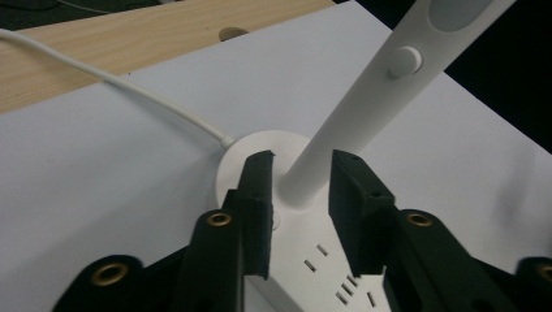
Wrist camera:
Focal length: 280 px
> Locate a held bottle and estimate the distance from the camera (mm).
can't see any held bottle
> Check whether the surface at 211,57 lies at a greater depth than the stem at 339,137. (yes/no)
yes
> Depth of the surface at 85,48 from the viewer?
254mm
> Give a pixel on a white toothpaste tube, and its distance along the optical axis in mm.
can't see any white toothpaste tube
